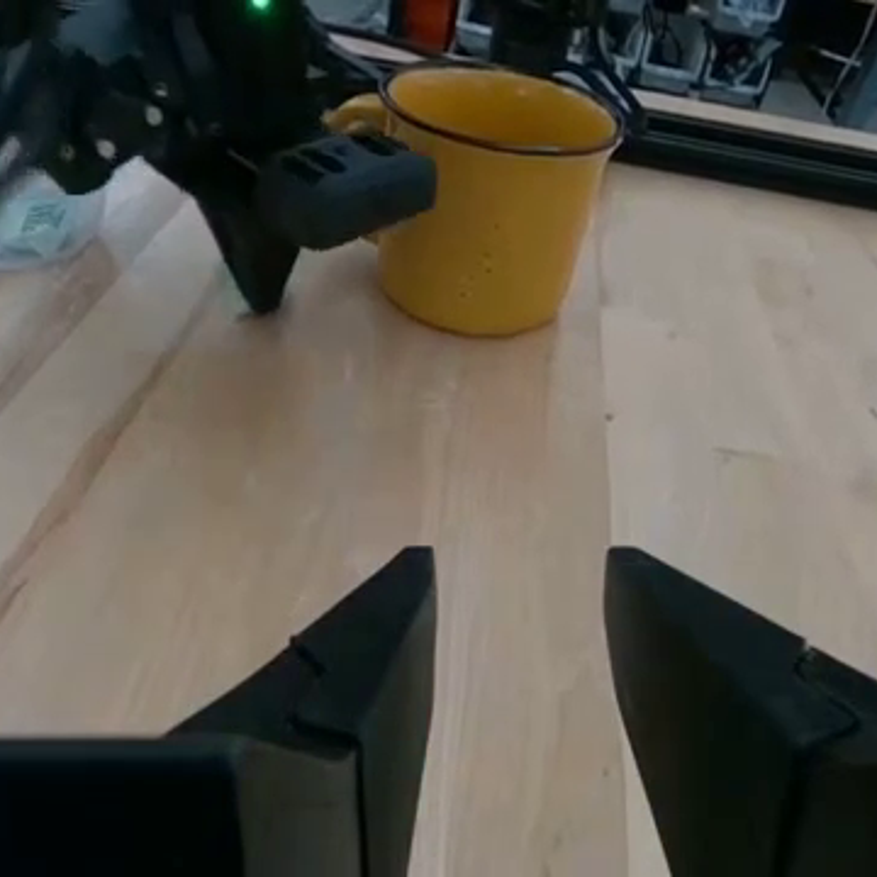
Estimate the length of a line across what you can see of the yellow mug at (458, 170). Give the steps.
Physical span ≈ 12.3 cm
Endpoints: (409, 312), (495, 68)
Span in the image = √((495 − 409)² + (312 − 68)²) = 259 px
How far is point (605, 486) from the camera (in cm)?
31.3
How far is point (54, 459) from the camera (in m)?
0.284
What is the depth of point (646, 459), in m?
0.327
